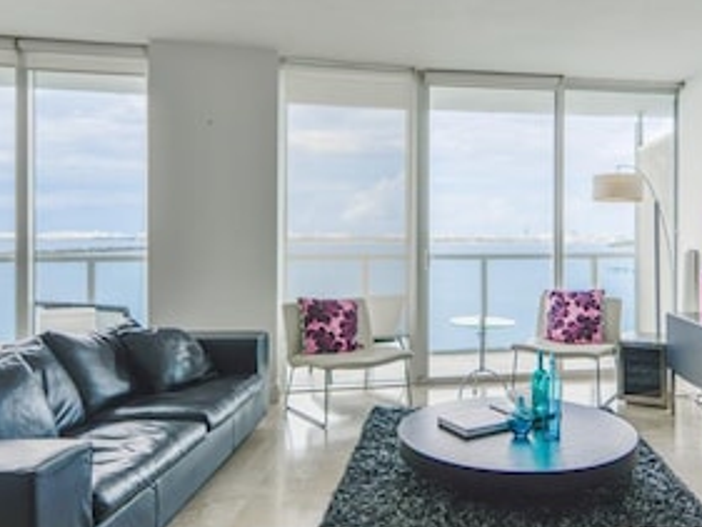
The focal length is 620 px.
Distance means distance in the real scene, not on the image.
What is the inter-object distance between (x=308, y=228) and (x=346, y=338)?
115 cm

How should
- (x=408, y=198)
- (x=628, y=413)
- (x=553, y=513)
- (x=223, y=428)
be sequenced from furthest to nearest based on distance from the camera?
(x=408, y=198) → (x=628, y=413) → (x=223, y=428) → (x=553, y=513)

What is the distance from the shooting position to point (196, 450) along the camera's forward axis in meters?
2.97

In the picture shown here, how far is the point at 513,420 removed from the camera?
116 inches

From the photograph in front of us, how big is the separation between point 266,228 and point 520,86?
7.48 feet

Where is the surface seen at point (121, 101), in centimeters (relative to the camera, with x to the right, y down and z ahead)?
(-160, -119, 483)

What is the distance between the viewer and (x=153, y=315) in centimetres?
467

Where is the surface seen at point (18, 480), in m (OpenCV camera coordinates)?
(-0.88, 0.59, 1.92)

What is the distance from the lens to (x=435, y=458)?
2.67 metres

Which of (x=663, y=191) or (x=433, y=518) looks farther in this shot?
(x=663, y=191)

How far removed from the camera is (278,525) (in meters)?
2.76

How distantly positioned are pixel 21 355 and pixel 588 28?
11.6 feet

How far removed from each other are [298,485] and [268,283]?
184 cm

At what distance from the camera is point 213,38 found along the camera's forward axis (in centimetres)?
444

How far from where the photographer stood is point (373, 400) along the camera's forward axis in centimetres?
456

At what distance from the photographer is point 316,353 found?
14.2 feet

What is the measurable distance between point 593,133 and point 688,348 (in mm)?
2121

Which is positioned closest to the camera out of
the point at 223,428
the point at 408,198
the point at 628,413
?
the point at 223,428

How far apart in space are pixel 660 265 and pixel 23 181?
16.4 feet

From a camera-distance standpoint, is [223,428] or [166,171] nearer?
[223,428]

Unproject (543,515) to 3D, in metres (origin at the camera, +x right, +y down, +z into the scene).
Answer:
(0.84, 1.08, 2.60)

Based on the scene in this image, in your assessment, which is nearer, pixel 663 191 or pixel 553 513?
pixel 553 513

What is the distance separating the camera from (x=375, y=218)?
5.06m
